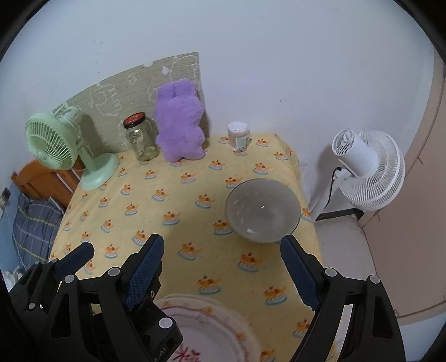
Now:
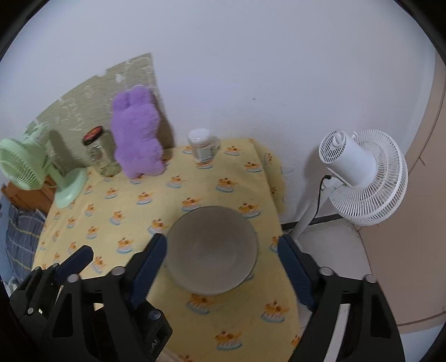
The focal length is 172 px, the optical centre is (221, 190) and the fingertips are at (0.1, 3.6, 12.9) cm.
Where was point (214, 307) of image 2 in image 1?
[261, 265]
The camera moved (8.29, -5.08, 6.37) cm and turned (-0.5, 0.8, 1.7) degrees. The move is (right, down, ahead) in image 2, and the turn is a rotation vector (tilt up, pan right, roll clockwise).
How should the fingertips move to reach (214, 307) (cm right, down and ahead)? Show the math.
Same point in image 1: (261, 265)
Lens distortion: too large to triangulate
Depth by eye: about 22.0 cm
Right of the camera: about -1.2 cm
Down from the camera: about 17.9 cm
From the fingertips = (right, down, depth) - fingertips = (-1.2, 17.9, 22.0) - (0.1, 3.6, 12.9) = (-1.3, 14.3, 9.1) cm
Is that point where the fingertips would close? no
